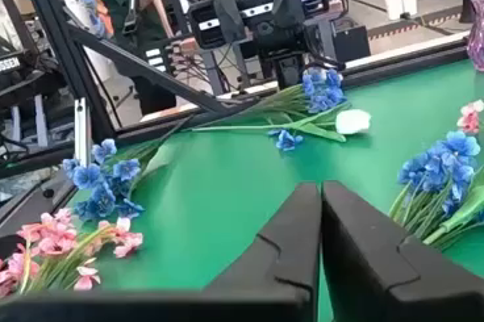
The sideways correction needed to align the end effector with the bloom located at (467,117) is 20 cm right.
Projected onto the approach axis, the distance from the fingertips to the bloom located at (467,117) comes to 35 cm.
